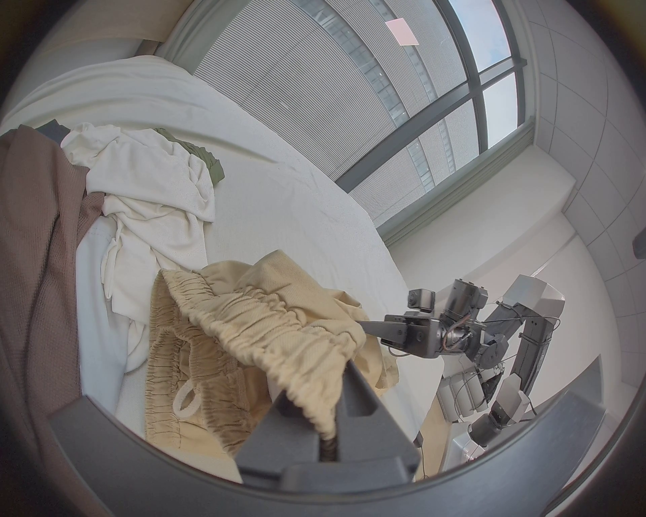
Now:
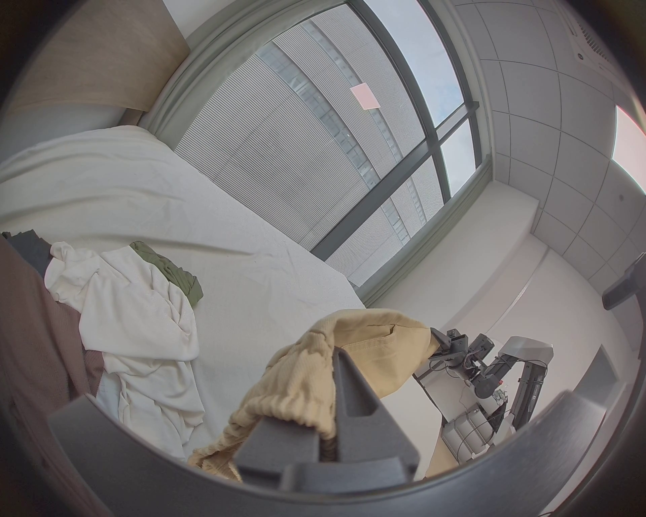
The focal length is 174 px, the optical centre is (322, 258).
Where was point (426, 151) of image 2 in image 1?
[465, 94]
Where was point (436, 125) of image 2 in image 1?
[480, 70]
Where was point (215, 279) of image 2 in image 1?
[237, 172]
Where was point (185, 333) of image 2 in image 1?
[202, 197]
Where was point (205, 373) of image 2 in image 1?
[217, 244]
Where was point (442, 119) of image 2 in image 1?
[487, 65]
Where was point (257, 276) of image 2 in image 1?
[280, 181]
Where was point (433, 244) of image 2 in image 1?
[462, 194]
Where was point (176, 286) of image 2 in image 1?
[198, 158]
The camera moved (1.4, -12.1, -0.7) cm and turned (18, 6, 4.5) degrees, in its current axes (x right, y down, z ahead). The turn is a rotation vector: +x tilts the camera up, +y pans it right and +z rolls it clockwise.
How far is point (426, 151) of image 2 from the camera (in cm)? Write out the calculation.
Match in image 1: (465, 94)
Lens distortion: too large to triangulate
Depth by eye ~ 130.8 cm
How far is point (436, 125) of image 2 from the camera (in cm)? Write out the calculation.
Match in image 1: (480, 70)
Lens distortion: too large to triangulate
Depth by eye ~ 126.7 cm
